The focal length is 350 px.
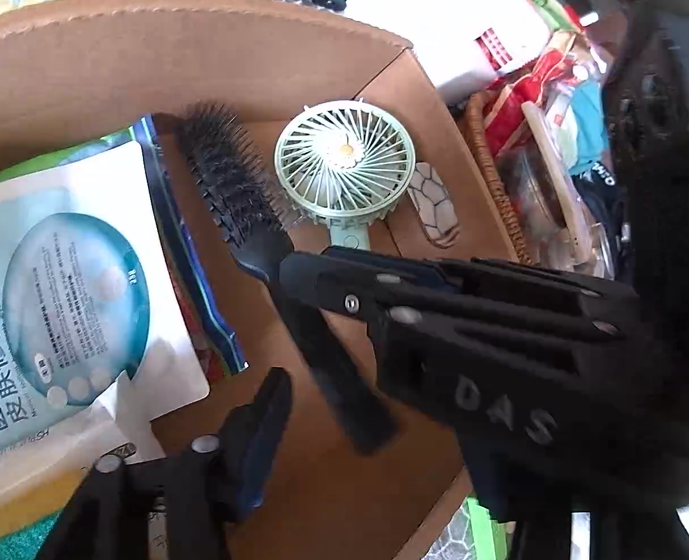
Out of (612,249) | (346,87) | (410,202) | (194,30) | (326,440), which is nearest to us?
(194,30)

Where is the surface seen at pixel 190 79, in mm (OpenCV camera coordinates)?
(-74, -94, 134)

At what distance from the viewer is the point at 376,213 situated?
196 mm

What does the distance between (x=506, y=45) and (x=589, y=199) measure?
106.8 centimetres

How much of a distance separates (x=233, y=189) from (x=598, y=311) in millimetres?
153

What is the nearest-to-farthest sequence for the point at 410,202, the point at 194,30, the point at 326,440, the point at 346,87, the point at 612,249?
the point at 194,30 → the point at 326,440 → the point at 346,87 → the point at 410,202 → the point at 612,249

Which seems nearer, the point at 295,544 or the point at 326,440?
the point at 295,544

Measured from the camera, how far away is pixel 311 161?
0.194 m

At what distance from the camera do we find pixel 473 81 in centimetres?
31.4

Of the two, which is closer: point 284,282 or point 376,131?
point 284,282

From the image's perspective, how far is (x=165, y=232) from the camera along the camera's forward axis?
0.138 metres

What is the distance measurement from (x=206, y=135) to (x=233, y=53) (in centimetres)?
4.7

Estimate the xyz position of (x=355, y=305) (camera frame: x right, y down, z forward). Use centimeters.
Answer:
(0.3, 0.8, 10.6)

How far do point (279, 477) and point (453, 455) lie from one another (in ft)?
0.293

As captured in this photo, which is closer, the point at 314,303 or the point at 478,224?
the point at 314,303

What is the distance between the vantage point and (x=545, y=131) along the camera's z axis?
268 millimetres

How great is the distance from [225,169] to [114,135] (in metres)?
0.059

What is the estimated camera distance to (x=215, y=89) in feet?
0.500

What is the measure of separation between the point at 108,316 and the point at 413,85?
219mm

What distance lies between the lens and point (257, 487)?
71mm

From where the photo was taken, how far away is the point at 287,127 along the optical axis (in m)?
0.195

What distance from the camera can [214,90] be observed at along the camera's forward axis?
0.498ft

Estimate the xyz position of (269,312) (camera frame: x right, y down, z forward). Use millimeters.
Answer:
(-39, 17, 180)
